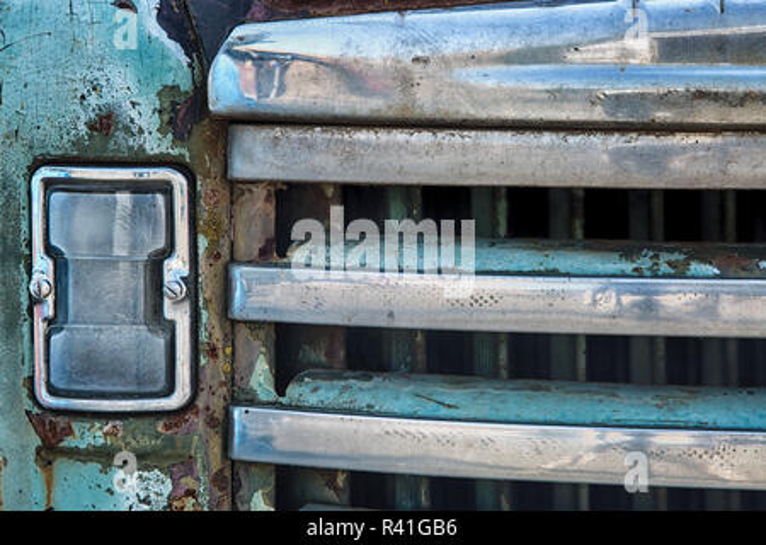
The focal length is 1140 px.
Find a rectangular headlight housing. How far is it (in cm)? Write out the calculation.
Position in the image: (111, 288)
Opposite edges: (106, 169), (116, 411)
Span in pixels = sqrt((116 - 106)**2 + (411 - 169)**2) = 242 px
Real span ~ 11.4 cm
Depth = focal length * real span / span in pixels = 1140 * 11.4 / 242 = 53.7 cm
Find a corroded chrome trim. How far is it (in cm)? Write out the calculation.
Position in the image: (169, 273)
Opposite edges: (108, 167), (125, 411)
Span in pixels = sqrt((125 - 108)**2 + (411 - 167)**2) = 245 px
Real span ~ 11.5 cm
Depth = focal length * real span / span in pixels = 1140 * 11.5 / 245 = 53.5 cm
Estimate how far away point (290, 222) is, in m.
0.549
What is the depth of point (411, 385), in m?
0.547
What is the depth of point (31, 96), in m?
0.540
